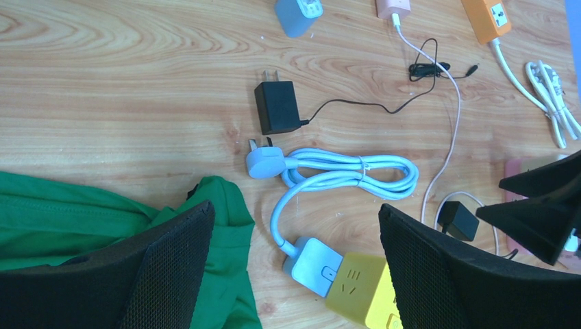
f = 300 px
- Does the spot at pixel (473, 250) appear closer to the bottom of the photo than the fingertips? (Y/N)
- Y
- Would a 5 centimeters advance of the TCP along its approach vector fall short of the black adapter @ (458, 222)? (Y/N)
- Y
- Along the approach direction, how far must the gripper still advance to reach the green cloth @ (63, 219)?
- 2.4 centimeters
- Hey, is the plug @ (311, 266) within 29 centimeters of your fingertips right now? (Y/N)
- Y
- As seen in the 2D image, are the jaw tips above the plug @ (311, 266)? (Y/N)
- Y
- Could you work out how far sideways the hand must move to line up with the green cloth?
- left: 17.1 centimeters
